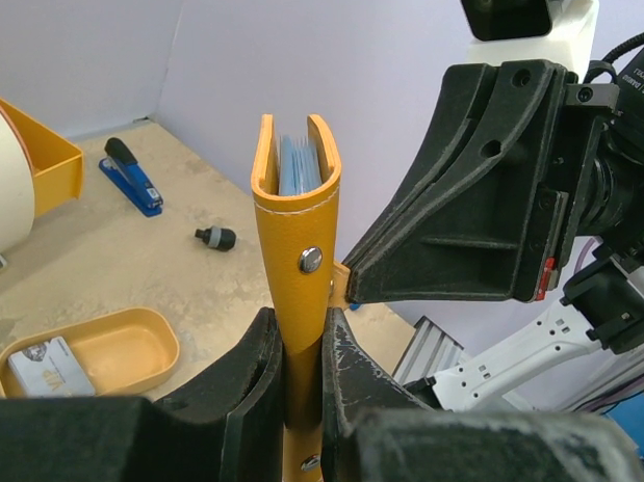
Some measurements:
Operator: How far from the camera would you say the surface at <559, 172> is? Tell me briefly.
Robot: The camera is 193 millimetres from the surface at <559, 172>.
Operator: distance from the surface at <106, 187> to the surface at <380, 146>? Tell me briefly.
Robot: Estimated: 481 millimetres.
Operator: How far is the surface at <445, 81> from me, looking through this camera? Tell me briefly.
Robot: The depth is 205 millimetres.
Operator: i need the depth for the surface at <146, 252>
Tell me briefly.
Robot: It's about 714 millimetres away.
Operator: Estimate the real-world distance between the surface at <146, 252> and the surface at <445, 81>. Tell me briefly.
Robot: That's roughly 617 millimetres.
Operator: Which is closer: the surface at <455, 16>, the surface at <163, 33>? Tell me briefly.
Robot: Going with the surface at <455, 16>.
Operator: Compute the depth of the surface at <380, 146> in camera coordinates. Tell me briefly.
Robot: 787 millimetres, roughly.
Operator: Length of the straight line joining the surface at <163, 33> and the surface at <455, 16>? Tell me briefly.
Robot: Around 557 millimetres.
